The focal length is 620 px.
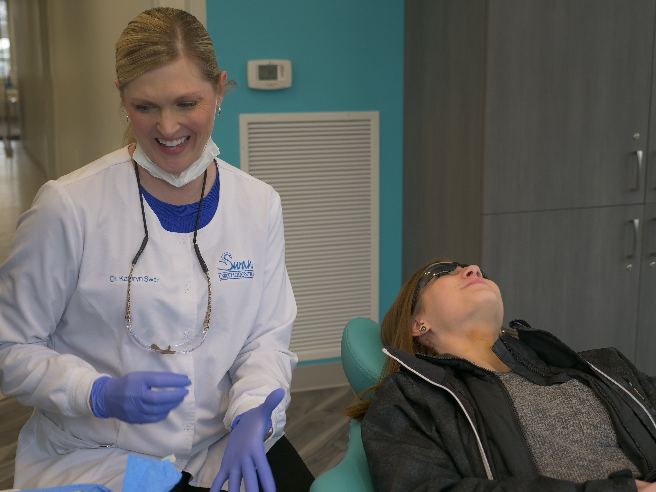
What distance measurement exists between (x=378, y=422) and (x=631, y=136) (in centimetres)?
193

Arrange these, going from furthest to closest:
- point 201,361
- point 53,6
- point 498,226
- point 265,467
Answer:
point 53,6
point 498,226
point 201,361
point 265,467

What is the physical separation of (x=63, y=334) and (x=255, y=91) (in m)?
1.77

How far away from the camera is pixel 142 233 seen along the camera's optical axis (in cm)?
133

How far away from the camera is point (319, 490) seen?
50.3 inches

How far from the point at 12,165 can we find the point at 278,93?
829 cm

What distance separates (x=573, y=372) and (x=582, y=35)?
5.18 feet

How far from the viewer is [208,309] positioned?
1.33m

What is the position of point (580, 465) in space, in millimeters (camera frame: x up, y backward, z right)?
(-472, -1319, 542)

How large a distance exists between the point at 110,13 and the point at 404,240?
5.79ft

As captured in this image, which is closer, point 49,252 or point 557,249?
point 49,252

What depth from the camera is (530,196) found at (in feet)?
8.41

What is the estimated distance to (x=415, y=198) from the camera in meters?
3.02

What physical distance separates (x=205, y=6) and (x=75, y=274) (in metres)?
1.78

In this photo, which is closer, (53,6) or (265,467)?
(265,467)

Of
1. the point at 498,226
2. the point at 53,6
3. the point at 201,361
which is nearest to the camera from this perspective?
the point at 201,361

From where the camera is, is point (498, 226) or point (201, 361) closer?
point (201, 361)

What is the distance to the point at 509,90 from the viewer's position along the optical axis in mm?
2441

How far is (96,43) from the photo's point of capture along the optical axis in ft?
10.3

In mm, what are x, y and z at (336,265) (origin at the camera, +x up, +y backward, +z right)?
(-99, -3100, 41)

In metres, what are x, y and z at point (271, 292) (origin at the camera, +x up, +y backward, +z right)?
(-0.11, -1.46, -0.13)

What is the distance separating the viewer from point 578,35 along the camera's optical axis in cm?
248

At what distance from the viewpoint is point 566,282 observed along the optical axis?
2.69 meters
